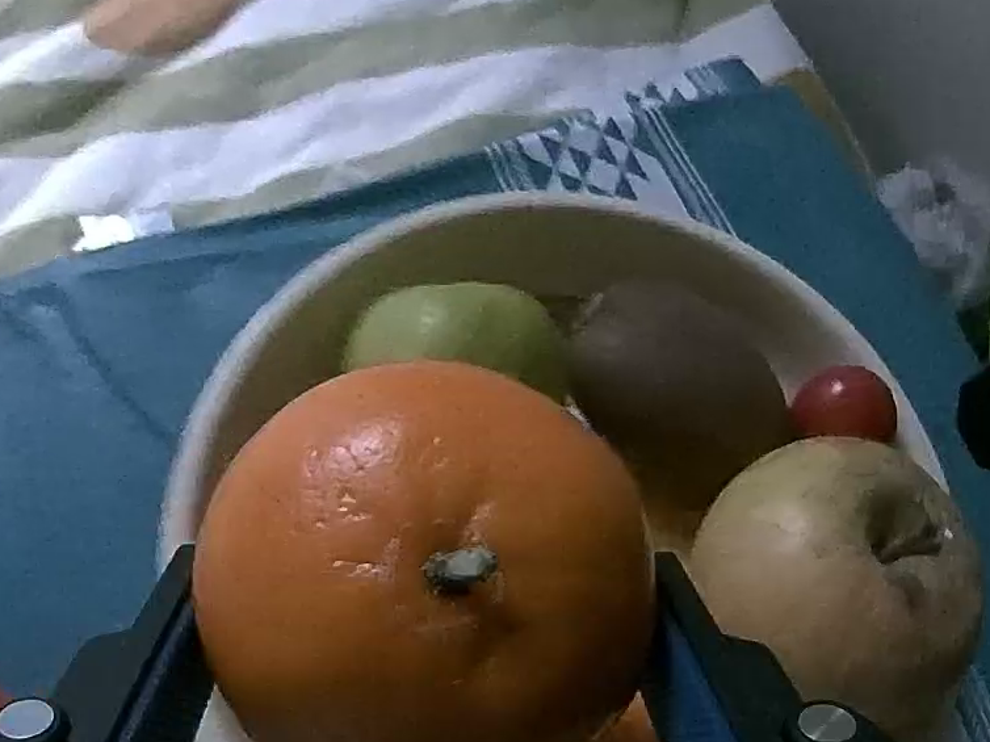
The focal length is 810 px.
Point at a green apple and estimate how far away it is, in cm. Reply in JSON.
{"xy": [489, 326], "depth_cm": 17.6}
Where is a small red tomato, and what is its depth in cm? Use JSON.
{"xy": [846, 397], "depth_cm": 18.7}
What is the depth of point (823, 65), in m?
0.80
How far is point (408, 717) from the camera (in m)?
0.08
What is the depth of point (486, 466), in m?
0.09
